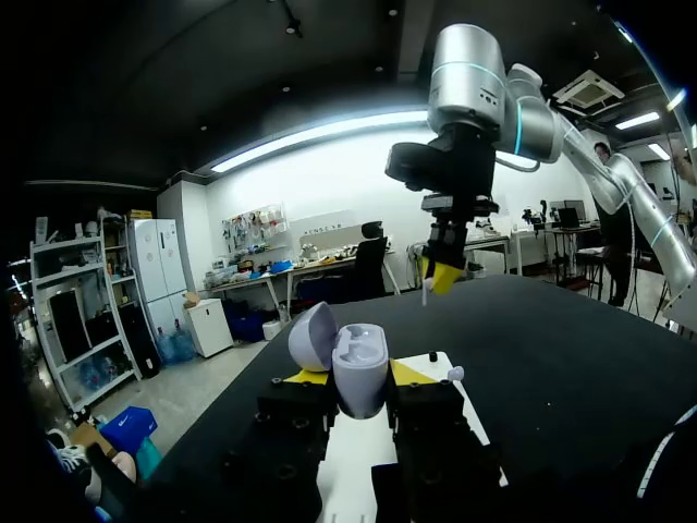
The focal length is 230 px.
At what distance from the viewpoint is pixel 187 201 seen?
2692mm

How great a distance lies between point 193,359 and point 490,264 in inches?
160.92

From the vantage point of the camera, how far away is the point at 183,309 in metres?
2.052

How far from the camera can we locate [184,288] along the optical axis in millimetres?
2590

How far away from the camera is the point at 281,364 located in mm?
356

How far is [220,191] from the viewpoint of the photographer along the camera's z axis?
313.2 cm

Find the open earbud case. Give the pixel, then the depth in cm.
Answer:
[359, 368], 8.5 cm

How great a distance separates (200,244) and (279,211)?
1.437 metres

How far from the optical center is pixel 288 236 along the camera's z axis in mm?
3130

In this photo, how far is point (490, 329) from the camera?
0.334 meters

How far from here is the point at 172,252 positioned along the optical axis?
95.55 inches

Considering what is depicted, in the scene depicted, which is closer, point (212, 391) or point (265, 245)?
point (212, 391)

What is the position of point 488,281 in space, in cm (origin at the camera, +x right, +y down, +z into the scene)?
(36.0, 2.2, 59.9)

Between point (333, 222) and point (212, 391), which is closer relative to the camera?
point (212, 391)

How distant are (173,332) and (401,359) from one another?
10.141 ft

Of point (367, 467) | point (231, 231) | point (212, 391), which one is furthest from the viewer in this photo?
point (231, 231)

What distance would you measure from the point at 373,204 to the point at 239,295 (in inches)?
92.41

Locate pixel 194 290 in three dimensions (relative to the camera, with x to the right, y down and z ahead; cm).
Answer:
(-250.4, 23.8, 270.9)
